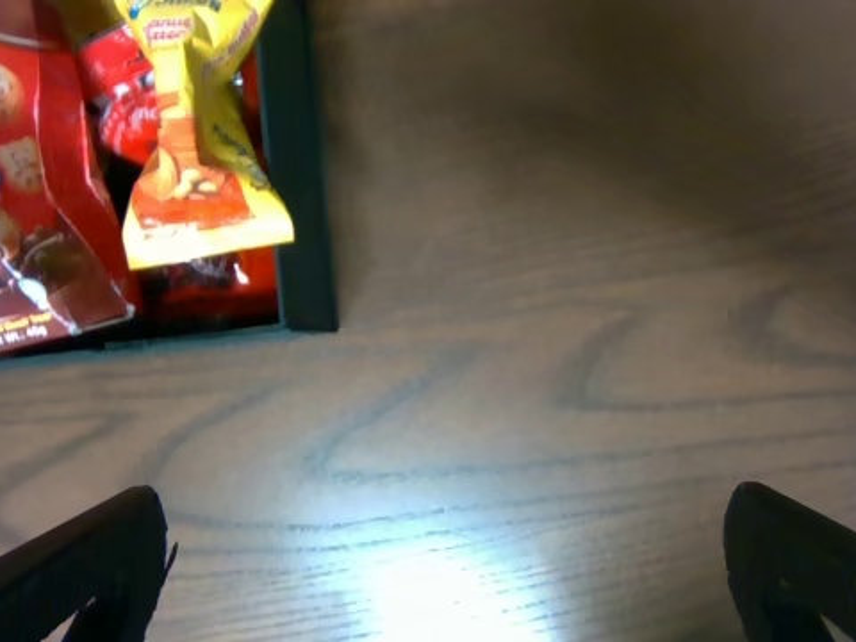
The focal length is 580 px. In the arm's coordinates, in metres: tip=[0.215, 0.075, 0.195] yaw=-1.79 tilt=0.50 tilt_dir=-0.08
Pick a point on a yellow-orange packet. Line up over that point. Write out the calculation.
Yellow-orange packet: at (205, 205)
Going straight down, the gripper lands at: (469, 412)
Gap right in the picture ≈ -0.093 m
Gap up in the picture ≈ 0.084 m
Picture right, in the arm's axes = (cos(yaw), sin(yaw)) = (cos(-1.79), sin(-1.79)) = (-0.217, -0.976)
Picture up, in the arm's axes = (-sin(yaw), cos(yaw)) = (0.976, -0.217)
Move = gap right × picture right + gap up × picture up = -0.093 × (-0.217, -0.976) + 0.084 × (0.976, -0.217) = (0.102, 0.073) m
Goal = tip + move = (0.215, 0.075) + (0.102, 0.073) = (0.317, 0.148) m
Length of the move = √(0.102² + 0.073²) = 0.125 m
Already lined up (within 0.02 m)? 0.125 ≥ 0.02, so no
